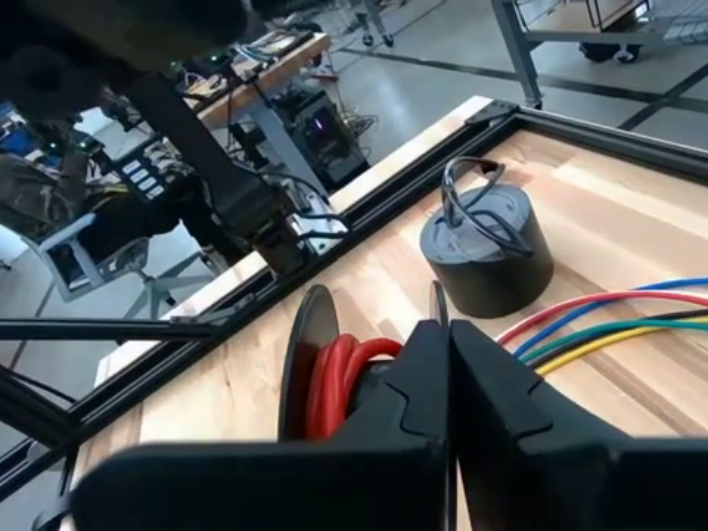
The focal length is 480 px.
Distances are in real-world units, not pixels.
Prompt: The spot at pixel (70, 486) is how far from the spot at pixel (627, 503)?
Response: 27.6 in.

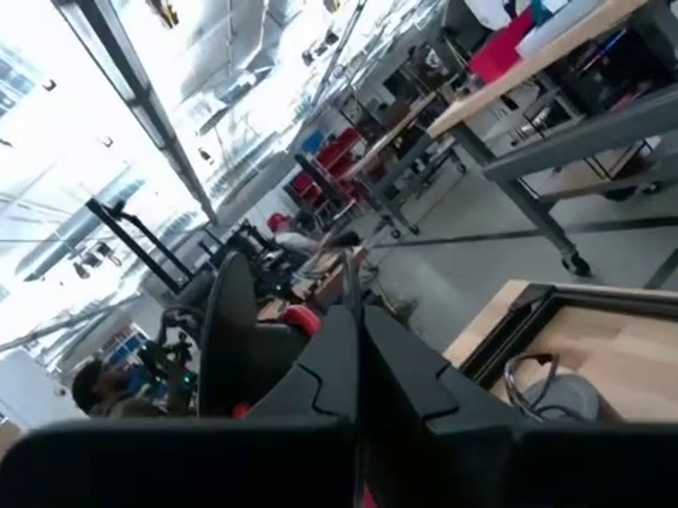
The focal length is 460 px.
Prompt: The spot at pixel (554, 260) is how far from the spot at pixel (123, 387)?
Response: 94.6 in.

